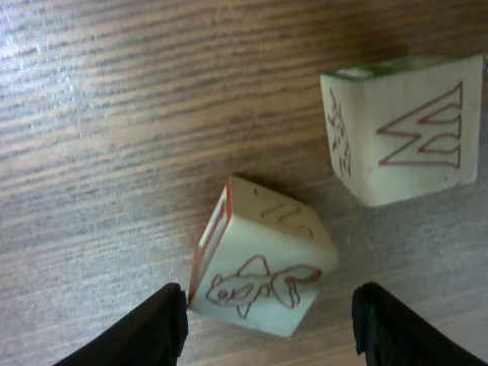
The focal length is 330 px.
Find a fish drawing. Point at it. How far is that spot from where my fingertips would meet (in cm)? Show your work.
Where the fingertips would meet: pixel (272, 300), depth ≈ 9.5 cm
Fish drawing: pixel (235, 291), depth ≈ 8.4 cm
Ahead = object depth - fingertip depth = 8.4 - 9.5 = -1.1 cm
Right of the fingertips ≈ -0.9 cm
Down from the fingertips ≈ -0.6 cm
Total distance = √(ahead² + right² + down²) = √((-1.1)² + (-0.9)² + (-0.6)²) = 1.5 cm
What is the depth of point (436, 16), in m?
0.095
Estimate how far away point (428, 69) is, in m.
0.069
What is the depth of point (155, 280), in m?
0.114
